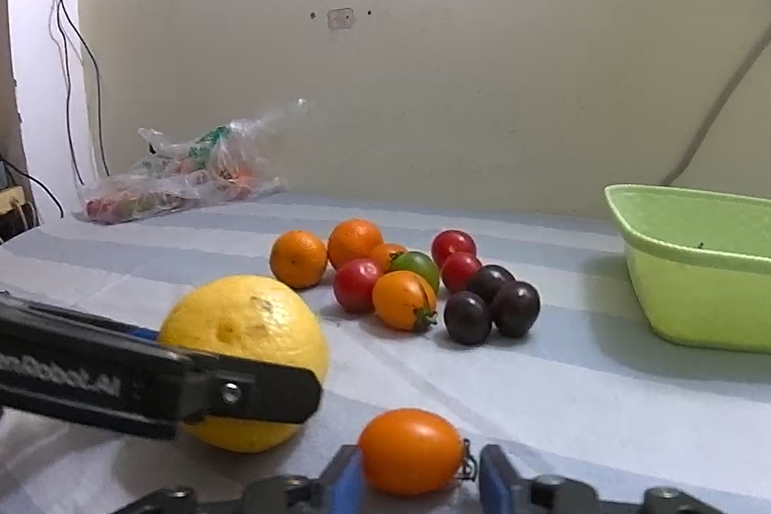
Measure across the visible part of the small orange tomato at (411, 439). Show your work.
True size ~ 2.8 cm
Edge pixels: (411, 408), (411, 497)
Apparent size = 497 - 408 = 89 px
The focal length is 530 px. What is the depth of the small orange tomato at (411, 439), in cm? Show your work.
Depth = focal length * true size / apparent size = 530 * 2.8 / 89 = 16.7 cm
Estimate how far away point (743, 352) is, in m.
0.23
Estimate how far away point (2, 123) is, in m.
0.67
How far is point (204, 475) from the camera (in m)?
0.18
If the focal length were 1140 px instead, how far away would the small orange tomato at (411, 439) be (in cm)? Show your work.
Depth = focal length * true size / apparent size = 1140 * 2.8 / 89 = 35.9 cm
